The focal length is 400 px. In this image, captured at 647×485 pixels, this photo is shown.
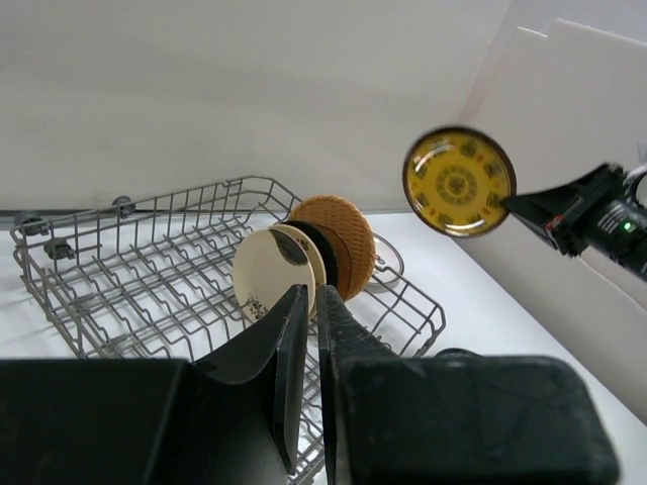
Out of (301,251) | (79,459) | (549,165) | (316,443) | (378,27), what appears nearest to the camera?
(79,459)

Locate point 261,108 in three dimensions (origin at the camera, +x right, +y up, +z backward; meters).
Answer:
(-0.115, 0.246, -0.693)

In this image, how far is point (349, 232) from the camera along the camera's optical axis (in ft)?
1.992

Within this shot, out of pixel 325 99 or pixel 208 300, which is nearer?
pixel 208 300

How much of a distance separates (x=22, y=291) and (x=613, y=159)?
0.974 metres

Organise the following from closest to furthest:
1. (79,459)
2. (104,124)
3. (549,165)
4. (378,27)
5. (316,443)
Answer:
(79,459)
(316,443)
(104,124)
(378,27)
(549,165)

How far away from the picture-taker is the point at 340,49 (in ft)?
2.280

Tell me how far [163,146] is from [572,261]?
812mm

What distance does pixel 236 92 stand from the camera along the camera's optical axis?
0.653 m

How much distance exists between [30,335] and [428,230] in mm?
813

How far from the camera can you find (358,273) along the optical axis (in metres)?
0.588

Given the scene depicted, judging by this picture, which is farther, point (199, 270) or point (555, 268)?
point (555, 268)

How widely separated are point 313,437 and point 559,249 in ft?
1.188

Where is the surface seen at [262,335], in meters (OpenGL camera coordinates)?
(-0.015, -0.021, -0.094)

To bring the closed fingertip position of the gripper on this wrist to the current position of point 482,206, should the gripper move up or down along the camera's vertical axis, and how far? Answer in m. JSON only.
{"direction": "up", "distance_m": 0.071}

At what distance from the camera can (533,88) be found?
0.834m

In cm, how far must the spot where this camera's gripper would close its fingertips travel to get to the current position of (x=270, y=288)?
42.3

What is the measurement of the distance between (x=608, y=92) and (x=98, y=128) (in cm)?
87.8

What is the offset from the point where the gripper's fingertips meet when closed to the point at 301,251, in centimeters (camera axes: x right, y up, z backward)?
(-2.7, 1.3, -37.3)

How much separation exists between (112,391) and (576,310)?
0.941 m

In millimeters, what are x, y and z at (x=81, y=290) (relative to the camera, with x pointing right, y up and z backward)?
(-331, -56, -528)

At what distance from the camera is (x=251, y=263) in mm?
571

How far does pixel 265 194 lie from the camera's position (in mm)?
802

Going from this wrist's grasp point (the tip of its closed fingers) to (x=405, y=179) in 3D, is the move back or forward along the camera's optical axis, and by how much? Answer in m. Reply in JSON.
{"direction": "forward", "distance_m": 0.374}

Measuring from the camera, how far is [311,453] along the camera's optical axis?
46.0 centimetres

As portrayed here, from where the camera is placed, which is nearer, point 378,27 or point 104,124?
point 104,124

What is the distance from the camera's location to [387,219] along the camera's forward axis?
0.970 m
